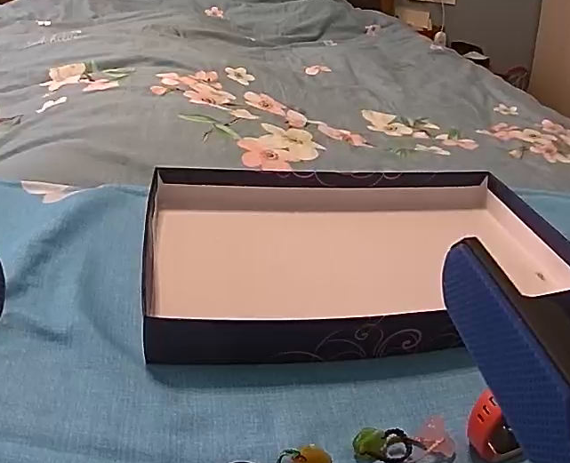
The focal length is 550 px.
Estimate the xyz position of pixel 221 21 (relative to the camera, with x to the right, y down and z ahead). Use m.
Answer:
(-0.196, -0.659, 1.633)

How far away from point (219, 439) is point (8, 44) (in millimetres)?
1147

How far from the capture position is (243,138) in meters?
0.698

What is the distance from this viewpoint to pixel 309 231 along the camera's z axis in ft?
1.384

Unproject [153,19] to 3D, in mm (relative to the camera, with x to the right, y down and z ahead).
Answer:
(-360, -576, 1389)

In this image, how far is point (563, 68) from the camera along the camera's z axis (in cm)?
234.3

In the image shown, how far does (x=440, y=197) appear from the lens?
0.474m

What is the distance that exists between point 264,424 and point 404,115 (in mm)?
893

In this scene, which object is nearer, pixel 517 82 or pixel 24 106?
pixel 24 106

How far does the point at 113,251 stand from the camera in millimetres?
359

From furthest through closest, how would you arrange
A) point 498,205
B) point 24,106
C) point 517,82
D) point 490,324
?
point 517,82 > point 24,106 > point 498,205 > point 490,324

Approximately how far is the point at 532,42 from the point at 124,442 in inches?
114.19

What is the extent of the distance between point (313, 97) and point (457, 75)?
498 mm

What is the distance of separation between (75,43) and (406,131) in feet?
2.331

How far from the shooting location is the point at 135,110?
27.89 inches

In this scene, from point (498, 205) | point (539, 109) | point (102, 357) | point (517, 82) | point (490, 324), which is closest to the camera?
point (490, 324)

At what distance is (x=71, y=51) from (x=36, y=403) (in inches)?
36.84

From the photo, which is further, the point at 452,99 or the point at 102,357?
the point at 452,99

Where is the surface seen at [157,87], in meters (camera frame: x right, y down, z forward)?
(-0.190, -0.212, 0.782)

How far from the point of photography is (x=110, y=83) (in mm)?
805

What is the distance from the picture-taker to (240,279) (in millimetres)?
358

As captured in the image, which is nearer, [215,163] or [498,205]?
[498,205]

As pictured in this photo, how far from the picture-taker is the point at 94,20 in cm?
143.4
